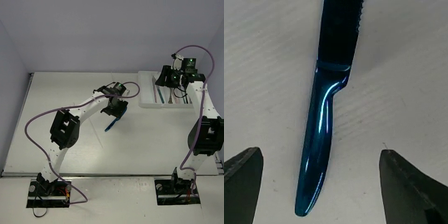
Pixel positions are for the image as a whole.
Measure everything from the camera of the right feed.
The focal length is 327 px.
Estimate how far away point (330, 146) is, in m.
0.206
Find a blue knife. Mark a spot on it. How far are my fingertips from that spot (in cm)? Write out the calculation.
Where the fingertips would meet: pixel (319, 155), depth: about 14.9 cm
Blue knife: pixel (333, 55), depth: about 17.8 cm
Forward = object depth - fingertip depth = 17.8 - 14.9 = 2.9 cm
Right of the fingertips: about 0.7 cm
Down from the fingertips: about -5.1 cm
Total distance = sqrt(forward^2 + right^2 + down^2) = sqrt(2.9^2 + 0.7^2 + (-5.1)^2) = 5.9 cm
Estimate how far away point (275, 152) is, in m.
0.209
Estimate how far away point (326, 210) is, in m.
0.235
